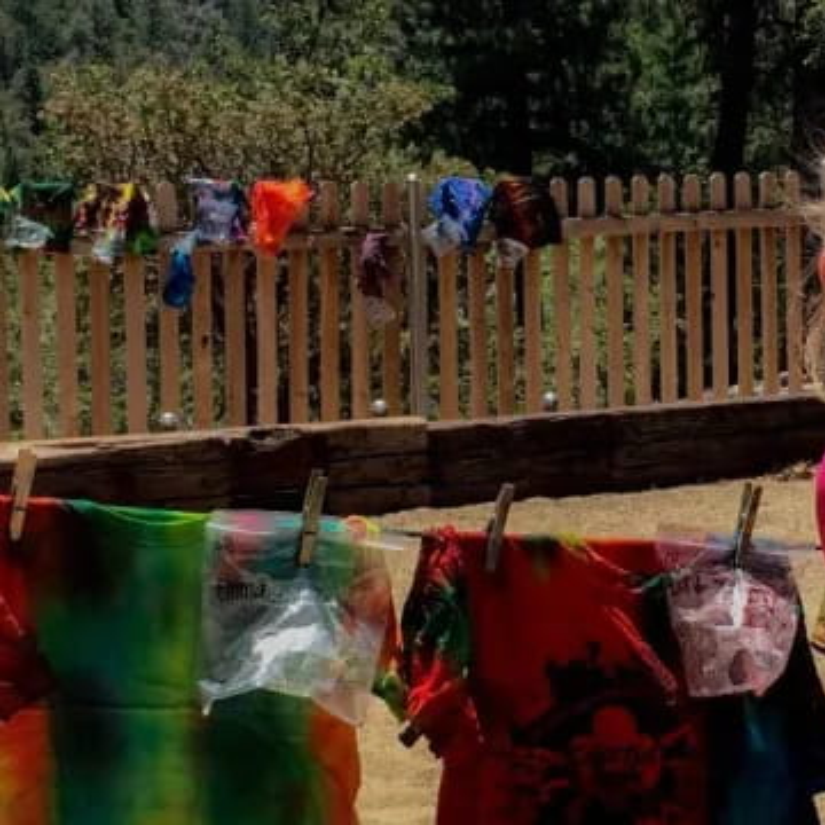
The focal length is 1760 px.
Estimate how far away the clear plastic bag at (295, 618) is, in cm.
244.9
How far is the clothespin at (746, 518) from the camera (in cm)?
247.3
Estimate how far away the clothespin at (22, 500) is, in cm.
242.6
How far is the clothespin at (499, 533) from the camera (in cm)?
247.1
